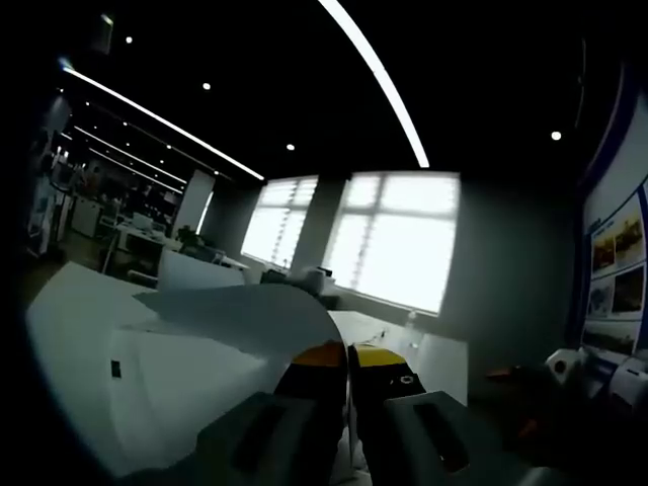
whether point column 238, row 265 is farther from the viewer than point column 203, row 172
Write 1 for yes and 0 for no. Answer: 0
whether point column 321, row 227 is farther from the viewer than point column 424, row 180
Write 1 for yes and 0 for no. Answer: 1
whether point column 488, row 231 is farther from the viewer than point column 394, row 99
Write 1 for yes and 0 for no. Answer: 1
